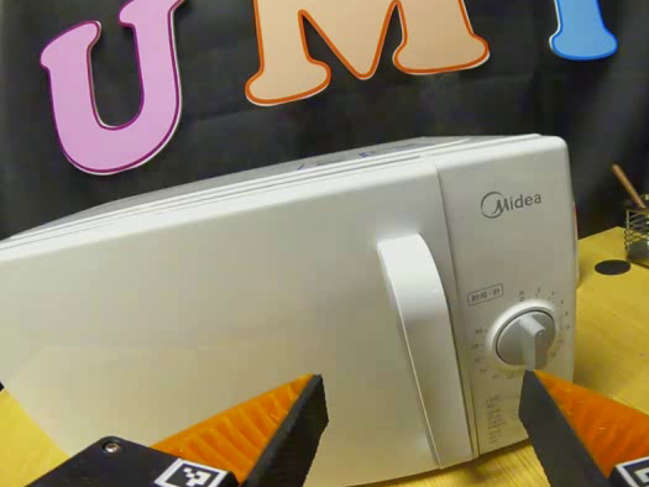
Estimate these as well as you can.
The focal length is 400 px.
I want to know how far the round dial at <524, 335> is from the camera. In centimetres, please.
17.4 cm
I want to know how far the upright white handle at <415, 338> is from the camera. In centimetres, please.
16.5 cm
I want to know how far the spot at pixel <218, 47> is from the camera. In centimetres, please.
47.1 cm
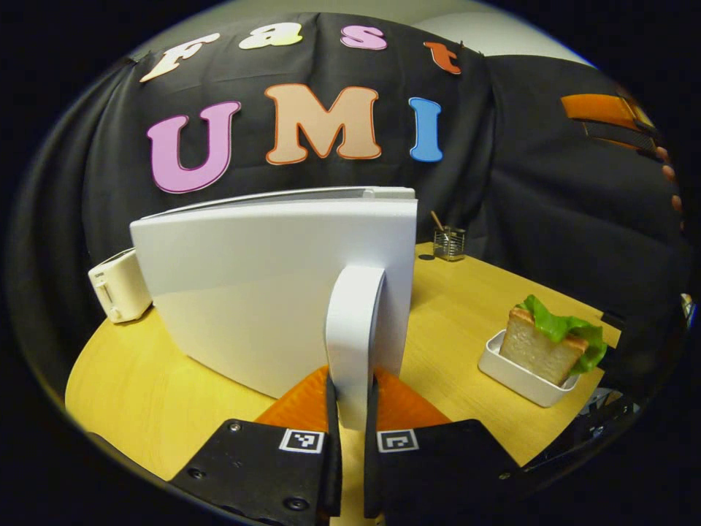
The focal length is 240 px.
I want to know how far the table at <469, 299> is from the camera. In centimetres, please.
43.7 cm
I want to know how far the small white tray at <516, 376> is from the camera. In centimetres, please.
19.3 cm
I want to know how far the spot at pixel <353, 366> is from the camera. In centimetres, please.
9.6 cm
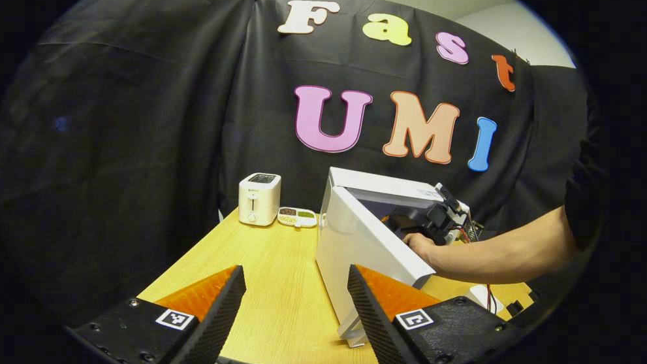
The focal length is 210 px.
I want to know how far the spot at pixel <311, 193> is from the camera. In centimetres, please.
87.3 cm
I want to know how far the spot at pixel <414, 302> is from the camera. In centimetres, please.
9.2 cm
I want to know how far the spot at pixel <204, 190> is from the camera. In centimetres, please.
71.6 cm
